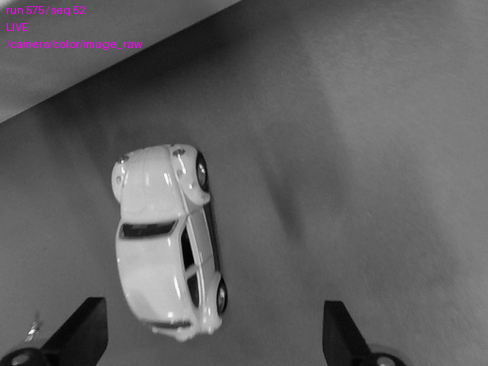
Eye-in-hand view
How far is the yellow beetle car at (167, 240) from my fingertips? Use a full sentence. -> The distance separating the yellow beetle car at (167, 240) from the fingertips is 4.5 cm.
